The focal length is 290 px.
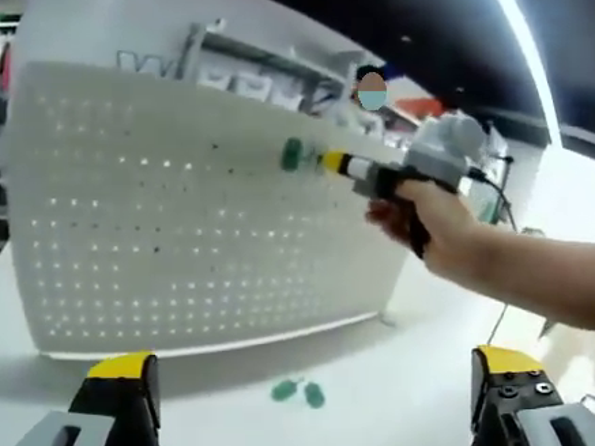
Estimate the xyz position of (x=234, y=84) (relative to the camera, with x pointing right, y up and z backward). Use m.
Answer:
(-0.499, 1.074, -2.049)

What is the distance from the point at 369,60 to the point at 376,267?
118.85 inches

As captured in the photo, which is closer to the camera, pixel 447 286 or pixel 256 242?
pixel 256 242

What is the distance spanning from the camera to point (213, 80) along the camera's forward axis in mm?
1956

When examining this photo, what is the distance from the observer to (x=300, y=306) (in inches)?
19.32

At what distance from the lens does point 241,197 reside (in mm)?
355

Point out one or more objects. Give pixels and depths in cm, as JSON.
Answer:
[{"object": "plate", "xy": [172, 227], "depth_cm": 31.8}]

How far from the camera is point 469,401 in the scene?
38.5 cm

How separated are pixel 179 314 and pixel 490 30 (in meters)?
3.345

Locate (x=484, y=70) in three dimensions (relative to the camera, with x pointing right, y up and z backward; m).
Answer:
(2.337, 1.945, -2.728)

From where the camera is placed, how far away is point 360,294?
582mm

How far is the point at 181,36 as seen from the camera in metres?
2.128

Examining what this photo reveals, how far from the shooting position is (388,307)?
2.297ft

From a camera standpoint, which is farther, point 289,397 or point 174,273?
point 289,397

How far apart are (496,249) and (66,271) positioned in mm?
439

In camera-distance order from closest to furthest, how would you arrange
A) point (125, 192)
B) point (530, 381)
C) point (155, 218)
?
point (530, 381) → point (125, 192) → point (155, 218)

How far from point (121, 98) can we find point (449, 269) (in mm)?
355

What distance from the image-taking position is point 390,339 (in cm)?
56.4
